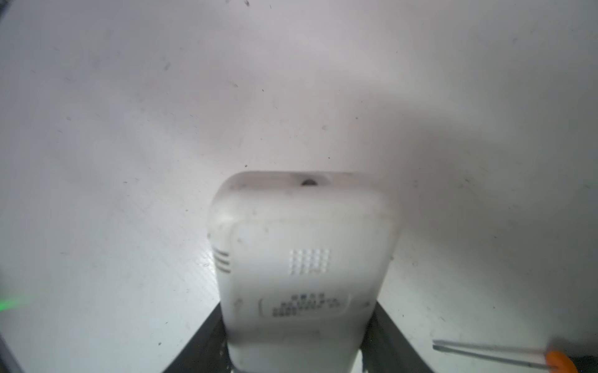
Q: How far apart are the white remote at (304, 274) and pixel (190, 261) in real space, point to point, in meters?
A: ~0.188 m
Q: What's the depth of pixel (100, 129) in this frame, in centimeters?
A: ~24.1 cm
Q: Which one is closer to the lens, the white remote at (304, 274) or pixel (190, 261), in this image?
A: The white remote at (304, 274)
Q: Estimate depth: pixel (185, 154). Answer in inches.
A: ~8.6 in
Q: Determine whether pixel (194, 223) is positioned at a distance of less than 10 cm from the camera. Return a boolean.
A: False
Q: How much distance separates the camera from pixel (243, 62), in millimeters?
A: ~218 mm
